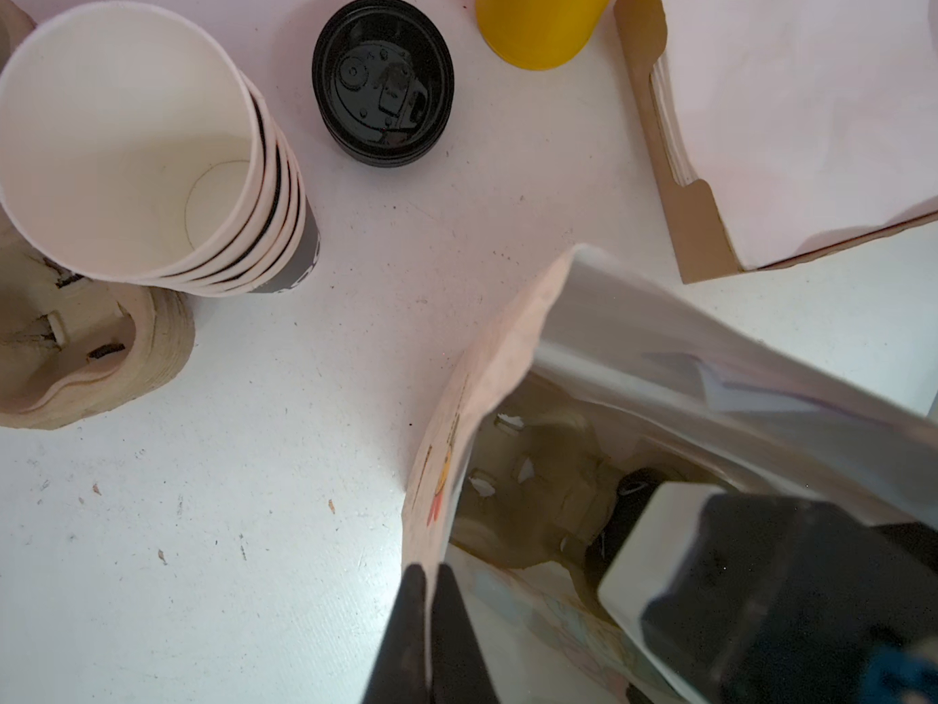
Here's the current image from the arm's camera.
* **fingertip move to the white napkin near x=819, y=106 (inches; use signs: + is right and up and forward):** (+10.6, +3.1, +11.0)
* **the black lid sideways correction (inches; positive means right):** -1.1
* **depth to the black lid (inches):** 12.1
